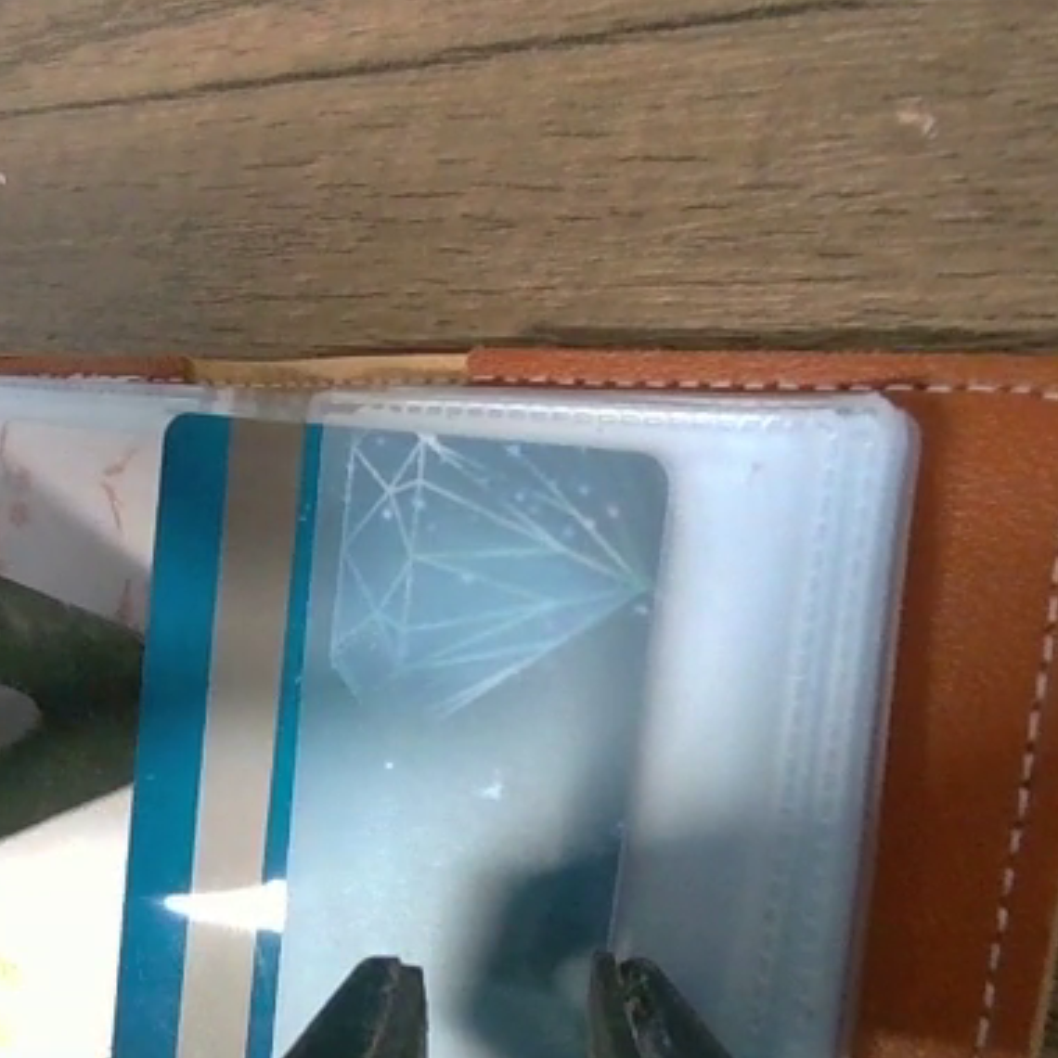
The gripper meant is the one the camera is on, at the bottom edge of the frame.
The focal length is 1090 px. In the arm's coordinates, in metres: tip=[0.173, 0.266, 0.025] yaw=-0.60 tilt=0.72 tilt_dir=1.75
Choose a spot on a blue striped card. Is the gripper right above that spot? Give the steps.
Blue striped card: pixel (413, 775)
Where the gripper would land: (525, 1018)
Gap right in the image ≈ -0.011 m
Gap up in the image ≈ 0.022 m
Image right, in the arm's axes = (cos(yaw), sin(yaw)) = (cos(-0.60), sin(-0.60)) = (0.825, -0.565)
Image up, in the arm's axes = (-sin(yaw), cos(yaw)) = (0.565, 0.825)
Move = gap right × image right + gap up × image up = -0.011 × (0.825, -0.565) + 0.022 × (0.565, 0.825) = (0.003, 0.024) m
Target = tip + move = (0.173, 0.266) + (0.003, 0.024) = (0.176, 0.290) m
Distance to move = √(0.003² + 0.024²) = 0.024 m
Lined up (within 0.02 m)? 0.024 ≥ 0.02, so no
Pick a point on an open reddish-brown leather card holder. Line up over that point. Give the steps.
Open reddish-brown leather card holder: pixel (1012, 775)
Where the gripper would land: (525, 1018)
Gap right in the image ≈ 0.040 m
Gap up in the image ≈ 0.023 m
Image right, in the arm's axes = (cos(yaw), sin(yaw)) = (cos(-0.60), sin(-0.60)) = (0.825, -0.565)
Image up, in the arm's axes = (-sin(yaw), cos(yaw)) = (0.565, 0.825)
Move = gap right × image right + gap up × image up = 0.040 × (0.825, -0.565) + 0.023 × (0.565, 0.825) = (0.046, -0.004) m
Target = tip + move = (0.173, 0.266) + (0.046, -0.004) = (0.219, 0.262) m
Distance to move = √(0.046² + (-0.004)²) = 0.046 m
Lined up to begin with (within 0.02 m)? 0.046 ≥ 0.02, so no
